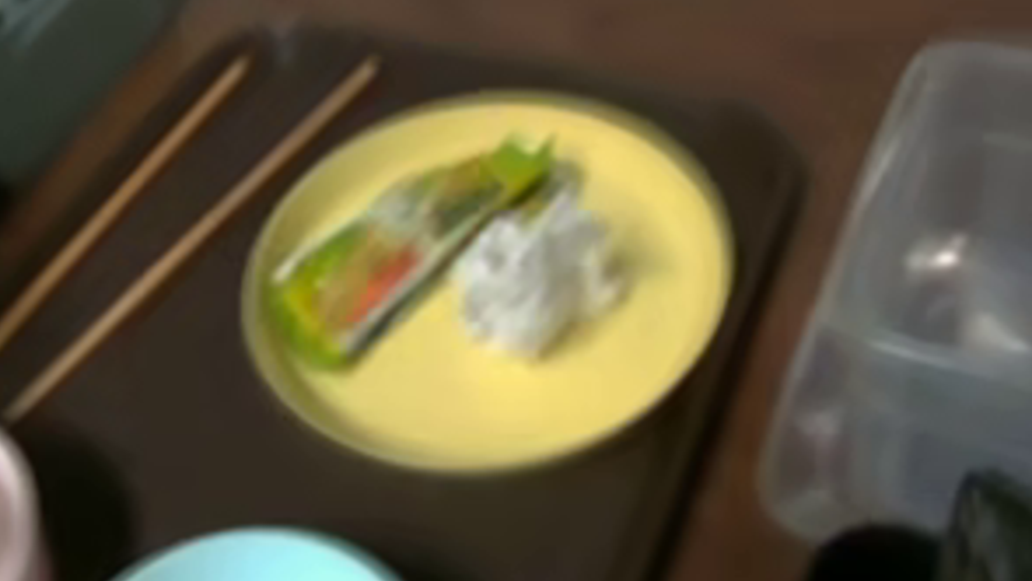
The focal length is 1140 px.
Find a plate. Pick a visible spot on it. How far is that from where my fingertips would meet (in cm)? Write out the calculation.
Where the fingertips would meet: at (354, 580), depth: about 9.5 cm
Plate: at (442, 407), depth: about 41.2 cm
Forward = object depth - fingertip depth = 41.2 - 9.5 = 31.7 cm
Right of the fingertips: about 3.1 cm
Down from the fingertips: about 5.4 cm
Straight-line distance = sqrt(forward^2 + right^2 + down^2) = sqrt(31.7^2 + 3.1^2 + 5.4^2) = 32.3 cm
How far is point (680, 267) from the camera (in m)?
0.429
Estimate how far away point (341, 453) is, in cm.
41.0
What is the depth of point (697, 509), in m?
0.365
